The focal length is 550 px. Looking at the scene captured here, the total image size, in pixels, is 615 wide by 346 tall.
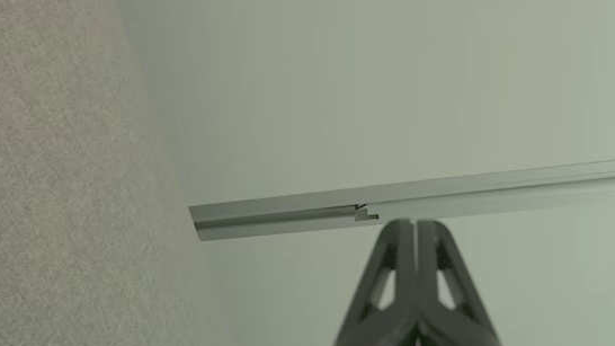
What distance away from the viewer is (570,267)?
960 millimetres

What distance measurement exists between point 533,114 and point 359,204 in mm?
318

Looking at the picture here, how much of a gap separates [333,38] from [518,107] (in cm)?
29.9

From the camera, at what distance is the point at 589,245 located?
0.935 m

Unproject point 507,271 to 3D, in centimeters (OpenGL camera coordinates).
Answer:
(36.9, -18.3, -97.7)

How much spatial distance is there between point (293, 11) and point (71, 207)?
541 mm

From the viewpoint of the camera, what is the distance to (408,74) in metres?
0.814

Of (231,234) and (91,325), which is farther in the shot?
(231,234)

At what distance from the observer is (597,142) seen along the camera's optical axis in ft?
2.731

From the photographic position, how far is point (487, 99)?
82.0 cm

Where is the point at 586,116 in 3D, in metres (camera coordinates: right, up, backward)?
(0.439, 0.092, -0.814)

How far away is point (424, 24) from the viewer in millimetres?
779

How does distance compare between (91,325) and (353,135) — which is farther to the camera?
(353,135)

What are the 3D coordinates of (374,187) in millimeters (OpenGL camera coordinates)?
(111, -24, -909)

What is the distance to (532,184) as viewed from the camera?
0.886 metres

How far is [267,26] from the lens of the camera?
80.3cm

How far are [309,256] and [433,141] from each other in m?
0.299

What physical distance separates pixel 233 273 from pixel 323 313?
181 mm

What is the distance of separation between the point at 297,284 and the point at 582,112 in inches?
22.48

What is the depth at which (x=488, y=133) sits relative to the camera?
84.4cm
